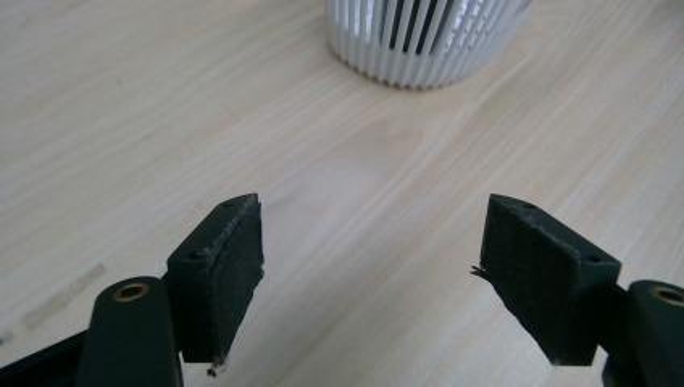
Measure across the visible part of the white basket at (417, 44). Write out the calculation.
Real size: about 11.3 cm
Edges: (329, 44), (504, 44)
Size in pixels = 504 - 329 = 175 px
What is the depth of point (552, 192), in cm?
20.4
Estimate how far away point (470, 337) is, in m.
0.17
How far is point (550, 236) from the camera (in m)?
0.07
